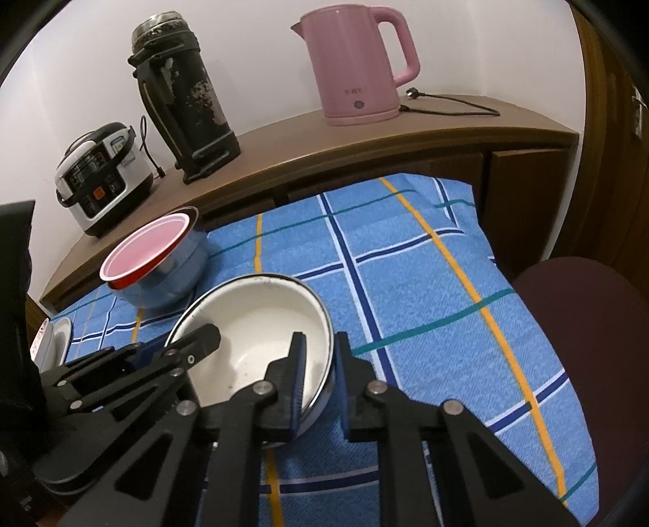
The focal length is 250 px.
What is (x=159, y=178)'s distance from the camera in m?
0.535

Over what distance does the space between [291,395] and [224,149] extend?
1.335ft

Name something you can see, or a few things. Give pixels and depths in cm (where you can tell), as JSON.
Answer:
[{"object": "pink bowl", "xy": [142, 251], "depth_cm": 25.0}, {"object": "dark red chair", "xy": [588, 345]}, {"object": "white enamel bowl", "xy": [260, 320], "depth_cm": 16.0}]

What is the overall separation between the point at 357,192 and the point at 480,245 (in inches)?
6.14

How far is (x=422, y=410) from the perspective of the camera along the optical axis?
0.220ft

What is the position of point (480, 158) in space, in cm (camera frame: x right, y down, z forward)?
(26.7, -19.5, 30.9)

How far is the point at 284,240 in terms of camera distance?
0.818 ft

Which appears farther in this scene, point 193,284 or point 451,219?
point 451,219

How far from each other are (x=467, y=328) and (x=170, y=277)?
0.236 metres

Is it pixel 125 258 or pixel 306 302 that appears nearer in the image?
pixel 306 302

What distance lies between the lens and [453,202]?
0.258 meters

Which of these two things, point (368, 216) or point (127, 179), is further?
point (127, 179)

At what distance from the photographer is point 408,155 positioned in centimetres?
30.2

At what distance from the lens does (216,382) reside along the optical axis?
0.144m

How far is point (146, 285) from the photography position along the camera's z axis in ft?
0.585

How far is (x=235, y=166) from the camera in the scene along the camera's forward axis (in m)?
0.341

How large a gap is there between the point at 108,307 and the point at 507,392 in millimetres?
445

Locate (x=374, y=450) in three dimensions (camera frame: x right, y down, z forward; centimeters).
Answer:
(3.1, 9.4, 10.8)
